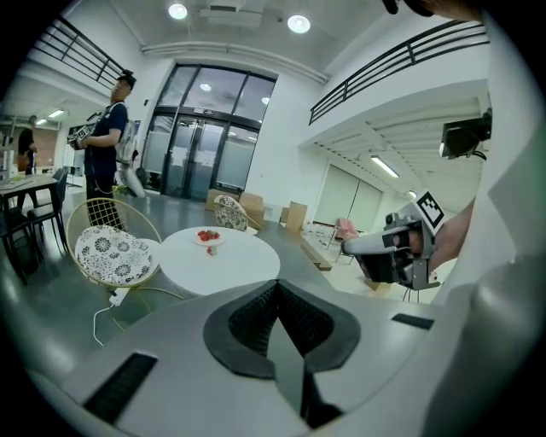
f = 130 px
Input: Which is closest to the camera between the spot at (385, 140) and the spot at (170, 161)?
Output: spot at (385, 140)
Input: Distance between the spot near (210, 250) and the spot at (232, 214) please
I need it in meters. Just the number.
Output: 0.62
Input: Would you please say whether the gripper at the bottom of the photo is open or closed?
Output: It's open.
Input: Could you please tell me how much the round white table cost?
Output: Sorry, the photo can't show its price.
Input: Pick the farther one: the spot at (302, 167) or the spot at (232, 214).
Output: spot at (302, 167)
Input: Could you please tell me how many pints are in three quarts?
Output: Six pints.
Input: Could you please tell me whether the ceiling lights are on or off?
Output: They're on.
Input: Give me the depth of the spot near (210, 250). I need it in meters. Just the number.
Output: 0.45
